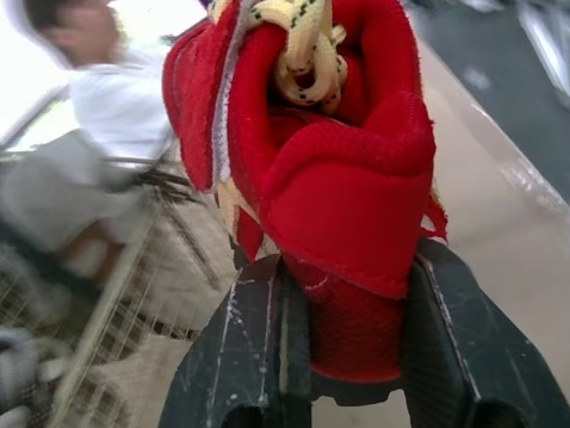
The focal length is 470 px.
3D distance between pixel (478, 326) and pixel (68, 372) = 190 mm.
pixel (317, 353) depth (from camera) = 83 mm.
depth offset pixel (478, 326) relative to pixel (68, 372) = -138 mm.
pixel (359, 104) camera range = 89 mm.
